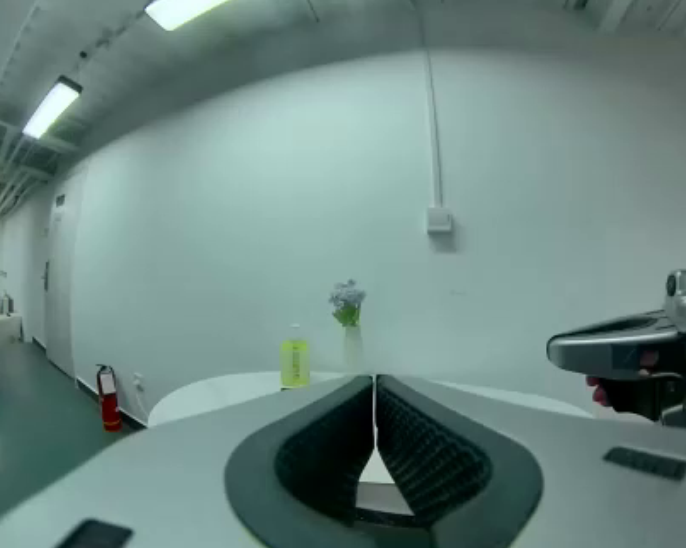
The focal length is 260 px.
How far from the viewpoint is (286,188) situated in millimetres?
1100

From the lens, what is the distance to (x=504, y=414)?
0.230 ft

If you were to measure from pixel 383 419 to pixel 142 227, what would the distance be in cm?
193.3

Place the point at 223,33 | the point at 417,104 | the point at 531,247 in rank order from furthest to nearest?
the point at 223,33
the point at 417,104
the point at 531,247

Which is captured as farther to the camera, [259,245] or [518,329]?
[259,245]

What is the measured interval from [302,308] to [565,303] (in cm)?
102.6

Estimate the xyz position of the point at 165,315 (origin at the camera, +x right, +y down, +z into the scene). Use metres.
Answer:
(-1.020, 0.252, 1.357)

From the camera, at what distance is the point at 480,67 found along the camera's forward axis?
81.8 cm

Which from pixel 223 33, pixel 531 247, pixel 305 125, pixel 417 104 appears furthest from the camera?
pixel 223 33

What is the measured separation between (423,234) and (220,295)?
0.975 meters

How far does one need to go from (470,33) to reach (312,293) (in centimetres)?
142.6

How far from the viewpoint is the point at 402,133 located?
3.065 ft

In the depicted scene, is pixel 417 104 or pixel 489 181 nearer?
pixel 489 181

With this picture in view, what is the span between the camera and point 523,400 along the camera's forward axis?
0.632 m

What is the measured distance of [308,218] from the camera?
3.483 feet

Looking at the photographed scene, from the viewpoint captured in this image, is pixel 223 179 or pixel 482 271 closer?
pixel 482 271

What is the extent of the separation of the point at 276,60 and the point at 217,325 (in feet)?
4.783

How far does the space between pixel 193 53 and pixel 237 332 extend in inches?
73.68

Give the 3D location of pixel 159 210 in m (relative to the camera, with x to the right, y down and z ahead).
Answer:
(-1.139, -0.369, 1.403)

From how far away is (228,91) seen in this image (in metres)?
1.257

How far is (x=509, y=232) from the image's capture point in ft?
2.647

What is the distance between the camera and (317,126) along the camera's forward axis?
41.65 inches

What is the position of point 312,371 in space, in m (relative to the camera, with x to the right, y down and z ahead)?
(-0.126, 0.393, 1.010)
